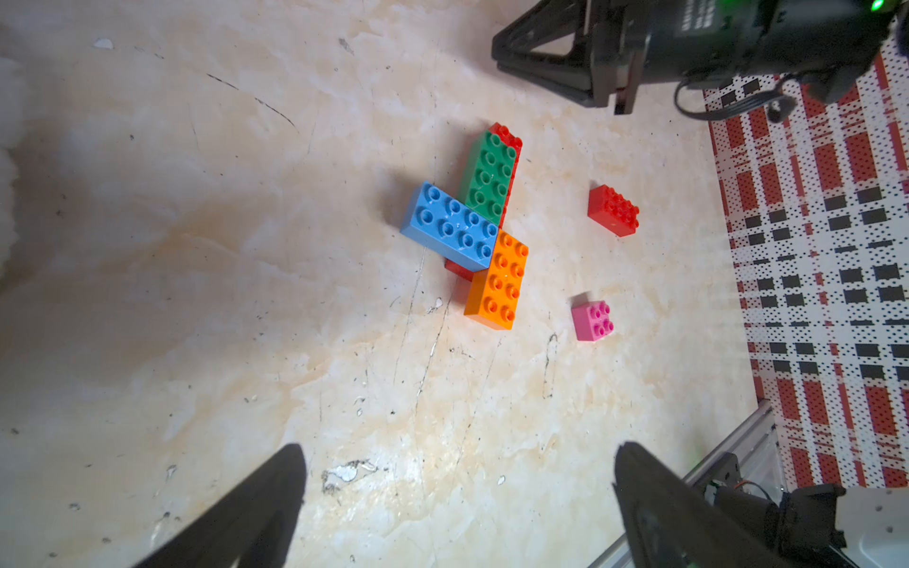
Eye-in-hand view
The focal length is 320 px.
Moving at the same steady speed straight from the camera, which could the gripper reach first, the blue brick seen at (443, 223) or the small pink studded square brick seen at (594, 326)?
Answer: the blue brick
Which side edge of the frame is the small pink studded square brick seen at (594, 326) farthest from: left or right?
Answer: left
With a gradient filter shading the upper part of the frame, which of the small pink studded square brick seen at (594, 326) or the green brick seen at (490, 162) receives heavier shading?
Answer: the green brick
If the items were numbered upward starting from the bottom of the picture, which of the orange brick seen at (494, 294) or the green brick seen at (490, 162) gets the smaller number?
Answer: the orange brick
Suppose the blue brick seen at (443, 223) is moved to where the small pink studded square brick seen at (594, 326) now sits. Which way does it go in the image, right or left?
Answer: right
